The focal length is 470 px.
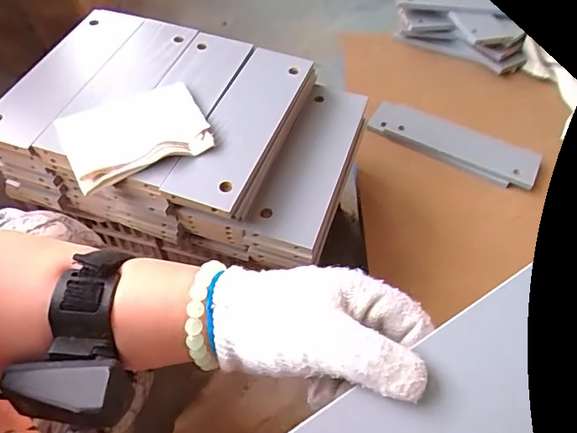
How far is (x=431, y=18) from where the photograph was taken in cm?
100.9

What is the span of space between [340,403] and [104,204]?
456 millimetres

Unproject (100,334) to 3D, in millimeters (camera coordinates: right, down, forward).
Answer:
(-109, 68, 273)

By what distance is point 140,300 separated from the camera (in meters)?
0.269

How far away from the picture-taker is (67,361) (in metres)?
0.263

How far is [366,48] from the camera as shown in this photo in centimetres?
107.4

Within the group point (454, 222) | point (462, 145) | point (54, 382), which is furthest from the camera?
point (462, 145)

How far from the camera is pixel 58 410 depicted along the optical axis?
0.251m

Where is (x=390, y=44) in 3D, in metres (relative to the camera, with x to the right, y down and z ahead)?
(0.224, -0.376, 1.033)

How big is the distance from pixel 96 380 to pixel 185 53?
529 mm

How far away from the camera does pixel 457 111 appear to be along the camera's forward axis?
3.696 ft

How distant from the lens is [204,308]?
266mm

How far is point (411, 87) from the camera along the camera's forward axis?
1.119 meters

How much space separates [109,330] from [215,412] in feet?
1.581

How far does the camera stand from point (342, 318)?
0.811 ft

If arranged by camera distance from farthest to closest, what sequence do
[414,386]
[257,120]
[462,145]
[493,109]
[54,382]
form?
[493,109] → [462,145] → [257,120] → [54,382] → [414,386]

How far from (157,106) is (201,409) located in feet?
1.441

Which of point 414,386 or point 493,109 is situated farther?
point 493,109

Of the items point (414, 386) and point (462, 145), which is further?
point (462, 145)

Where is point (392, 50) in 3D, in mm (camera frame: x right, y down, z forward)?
(230, -367, 1046)

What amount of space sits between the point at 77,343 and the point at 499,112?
1036 millimetres

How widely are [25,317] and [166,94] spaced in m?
0.363

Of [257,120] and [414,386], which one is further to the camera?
[257,120]
